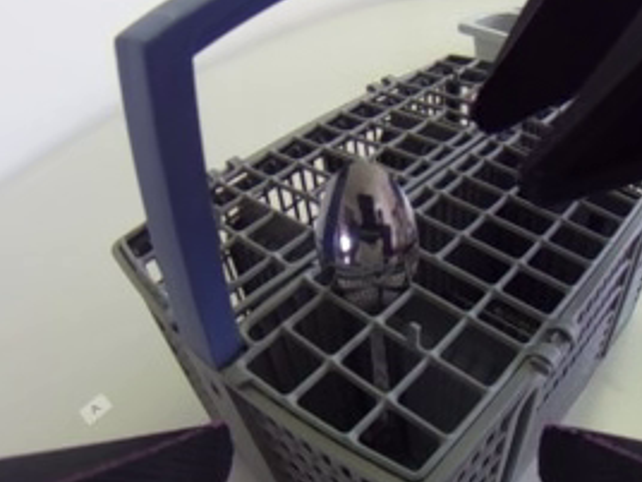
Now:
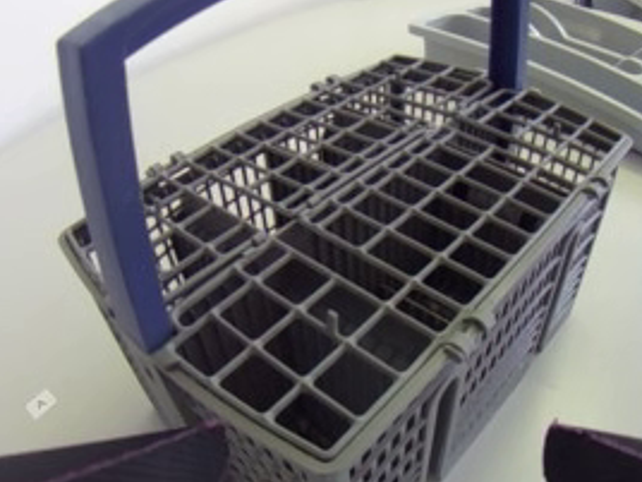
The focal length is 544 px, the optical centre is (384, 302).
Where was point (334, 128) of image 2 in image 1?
[395, 130]
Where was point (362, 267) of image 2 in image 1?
[439, 275]
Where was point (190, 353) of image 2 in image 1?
[261, 369]
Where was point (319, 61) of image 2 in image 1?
[369, 62]
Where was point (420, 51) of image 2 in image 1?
[471, 50]
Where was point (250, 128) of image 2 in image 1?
[308, 131]
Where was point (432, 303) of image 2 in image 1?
[514, 312]
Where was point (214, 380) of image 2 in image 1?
[290, 398]
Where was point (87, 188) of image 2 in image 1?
[150, 193]
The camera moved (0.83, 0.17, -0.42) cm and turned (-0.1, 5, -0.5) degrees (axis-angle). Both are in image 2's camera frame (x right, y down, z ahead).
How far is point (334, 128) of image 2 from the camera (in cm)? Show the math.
In image 1: (395, 130)
Lens distortion: too large to triangulate
Estimated depth ≈ 23.2 cm
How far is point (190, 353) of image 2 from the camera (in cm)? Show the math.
In image 1: (261, 369)
Lens distortion: too large to triangulate
Estimated depth ≈ 14.7 cm
